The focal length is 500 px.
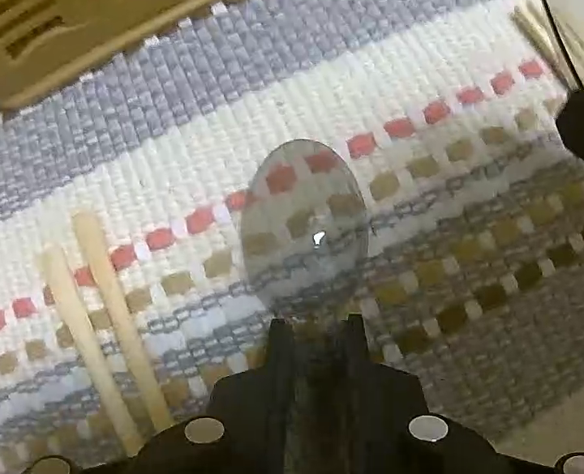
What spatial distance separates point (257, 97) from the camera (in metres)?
0.145

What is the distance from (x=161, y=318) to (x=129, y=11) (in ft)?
0.314

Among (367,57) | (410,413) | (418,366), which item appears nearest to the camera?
(410,413)

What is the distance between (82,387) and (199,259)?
0.051 metres

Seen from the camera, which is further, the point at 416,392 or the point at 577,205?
the point at 577,205

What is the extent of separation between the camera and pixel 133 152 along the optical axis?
0.144 m

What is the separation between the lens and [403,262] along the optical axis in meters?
0.132

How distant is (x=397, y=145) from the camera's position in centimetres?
13.9

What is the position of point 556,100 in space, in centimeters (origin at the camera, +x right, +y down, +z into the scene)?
(8.5, -4.3, 14.0)

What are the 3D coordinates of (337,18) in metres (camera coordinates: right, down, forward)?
(0.014, -0.071, 0.150)

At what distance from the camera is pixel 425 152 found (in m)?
0.139

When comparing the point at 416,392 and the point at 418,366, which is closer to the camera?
the point at 416,392

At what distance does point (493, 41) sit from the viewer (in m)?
0.146

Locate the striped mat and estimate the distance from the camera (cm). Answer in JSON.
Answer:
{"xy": [483, 64], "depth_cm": 14.4}

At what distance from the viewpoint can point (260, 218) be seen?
0.450 feet

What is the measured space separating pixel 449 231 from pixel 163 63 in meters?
0.102

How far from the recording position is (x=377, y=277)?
132mm

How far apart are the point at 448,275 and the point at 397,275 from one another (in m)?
0.014
